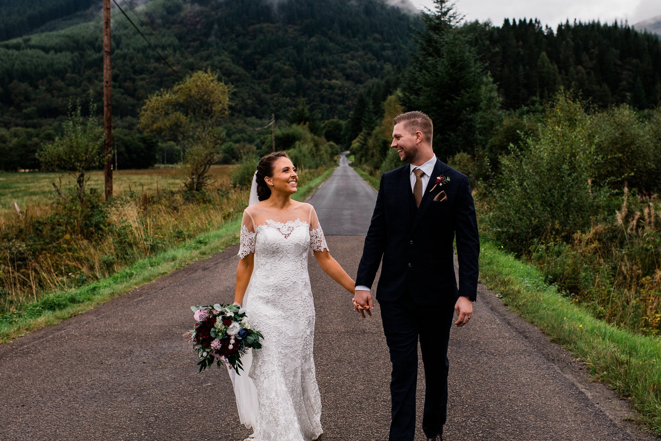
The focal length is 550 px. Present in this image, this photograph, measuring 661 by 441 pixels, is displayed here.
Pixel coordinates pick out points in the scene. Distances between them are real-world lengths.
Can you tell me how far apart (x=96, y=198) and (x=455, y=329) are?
11.9 meters

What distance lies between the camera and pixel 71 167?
16.7 metres

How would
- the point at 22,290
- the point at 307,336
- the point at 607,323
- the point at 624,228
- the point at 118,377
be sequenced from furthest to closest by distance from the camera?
the point at 624,228, the point at 22,290, the point at 607,323, the point at 118,377, the point at 307,336

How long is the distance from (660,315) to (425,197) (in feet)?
21.5

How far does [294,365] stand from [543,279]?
7.29 meters

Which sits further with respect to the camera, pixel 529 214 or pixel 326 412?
pixel 529 214

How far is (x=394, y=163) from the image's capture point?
36744mm

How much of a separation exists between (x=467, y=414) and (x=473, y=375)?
93 cm

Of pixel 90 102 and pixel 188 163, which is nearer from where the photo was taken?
pixel 90 102

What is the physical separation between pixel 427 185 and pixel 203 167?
22384 millimetres

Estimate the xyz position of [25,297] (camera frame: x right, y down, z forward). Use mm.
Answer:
(-5265, 1350, 9896)

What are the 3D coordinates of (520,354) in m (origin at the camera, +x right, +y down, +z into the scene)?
(2.03, 1.43, 5.71)

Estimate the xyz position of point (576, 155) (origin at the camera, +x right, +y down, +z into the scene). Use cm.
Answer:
(588, -155, 1291)

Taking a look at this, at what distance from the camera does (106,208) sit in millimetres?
15141

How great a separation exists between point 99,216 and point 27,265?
2764mm

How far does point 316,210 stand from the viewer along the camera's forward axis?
22822 millimetres

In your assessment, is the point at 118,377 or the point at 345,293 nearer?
the point at 118,377

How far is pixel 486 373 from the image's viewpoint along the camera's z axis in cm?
514

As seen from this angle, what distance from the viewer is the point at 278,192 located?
3944 millimetres

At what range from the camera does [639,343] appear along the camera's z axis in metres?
5.95

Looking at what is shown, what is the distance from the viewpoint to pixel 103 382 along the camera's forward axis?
5.24 metres

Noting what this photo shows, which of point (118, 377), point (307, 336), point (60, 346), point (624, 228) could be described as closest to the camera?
point (307, 336)

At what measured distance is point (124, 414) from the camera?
4466 mm
